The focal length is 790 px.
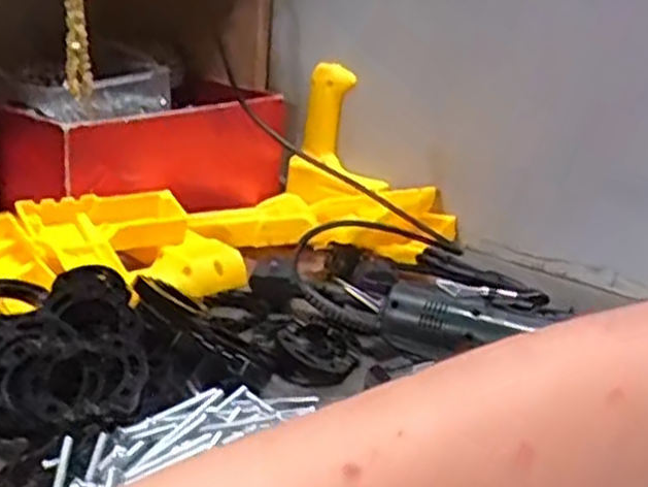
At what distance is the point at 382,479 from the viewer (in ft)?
0.633

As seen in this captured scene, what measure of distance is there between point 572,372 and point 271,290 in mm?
391

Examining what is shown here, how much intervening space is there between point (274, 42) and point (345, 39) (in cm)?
7.9

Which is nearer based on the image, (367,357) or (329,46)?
(367,357)

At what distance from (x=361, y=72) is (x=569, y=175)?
24.7cm

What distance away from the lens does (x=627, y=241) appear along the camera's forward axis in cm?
75.2

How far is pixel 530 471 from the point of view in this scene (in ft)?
0.649

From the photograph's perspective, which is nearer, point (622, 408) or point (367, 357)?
point (622, 408)

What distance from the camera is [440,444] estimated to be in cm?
20.0

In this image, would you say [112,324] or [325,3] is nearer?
[112,324]

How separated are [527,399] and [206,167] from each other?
2.032ft

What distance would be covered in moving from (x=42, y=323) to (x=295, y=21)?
46.6 cm

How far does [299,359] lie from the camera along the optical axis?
0.497 meters

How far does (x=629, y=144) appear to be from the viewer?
24.23 inches

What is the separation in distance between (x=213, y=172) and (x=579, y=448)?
0.638 m

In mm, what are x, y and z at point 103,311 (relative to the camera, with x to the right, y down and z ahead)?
(-125, 38, 454)

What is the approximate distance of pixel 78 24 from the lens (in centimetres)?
61.1

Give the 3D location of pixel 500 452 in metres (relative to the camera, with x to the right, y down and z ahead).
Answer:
(0.045, 0.053, 0.199)

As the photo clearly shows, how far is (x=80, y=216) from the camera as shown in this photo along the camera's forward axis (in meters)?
0.627

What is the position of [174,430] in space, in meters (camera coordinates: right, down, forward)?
(-0.072, 0.090, 0.384)

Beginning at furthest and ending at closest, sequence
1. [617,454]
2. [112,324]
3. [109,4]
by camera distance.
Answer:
[109,4] > [112,324] > [617,454]

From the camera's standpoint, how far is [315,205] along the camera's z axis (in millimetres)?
807

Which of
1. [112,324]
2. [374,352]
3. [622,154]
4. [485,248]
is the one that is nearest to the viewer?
[112,324]
